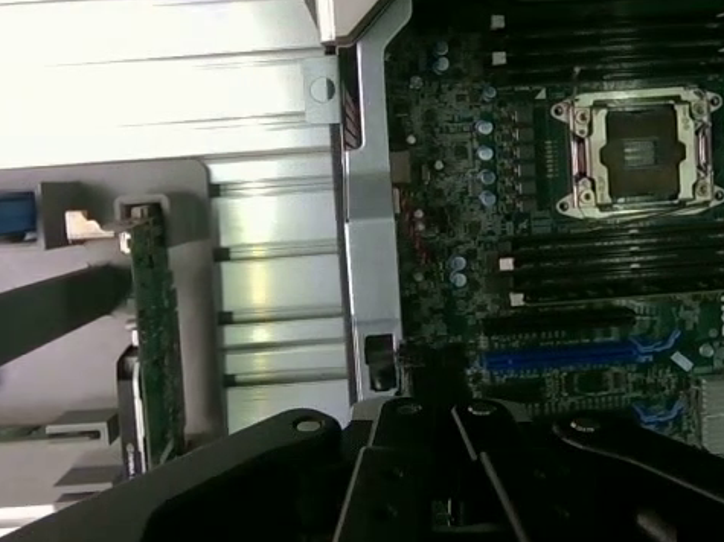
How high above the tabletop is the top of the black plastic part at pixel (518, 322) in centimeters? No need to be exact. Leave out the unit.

2

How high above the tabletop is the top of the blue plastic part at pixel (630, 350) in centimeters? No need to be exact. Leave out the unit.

3

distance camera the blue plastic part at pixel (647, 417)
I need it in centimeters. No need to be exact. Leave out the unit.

35

